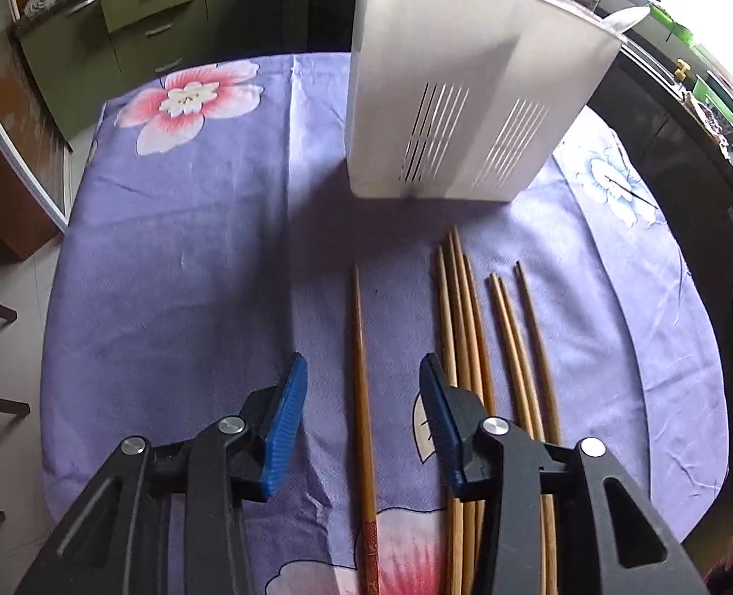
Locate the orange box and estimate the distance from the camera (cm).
I don't see an orange box.
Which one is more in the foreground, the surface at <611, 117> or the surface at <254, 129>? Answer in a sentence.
Comparing the surface at <611, 117> and the surface at <254, 129>, the smaller distance from the camera belongs to the surface at <254, 129>.
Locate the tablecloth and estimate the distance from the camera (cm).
<174, 229>, 19.5 cm
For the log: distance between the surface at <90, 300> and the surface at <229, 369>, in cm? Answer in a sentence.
The segment joining the surface at <90, 300> and the surface at <229, 369> has a length of 11.5 cm.
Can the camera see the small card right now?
No
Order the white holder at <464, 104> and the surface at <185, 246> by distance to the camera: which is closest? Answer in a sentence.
Weighing the white holder at <464, 104> against the surface at <185, 246> for camera distance, the nearer is the white holder at <464, 104>.
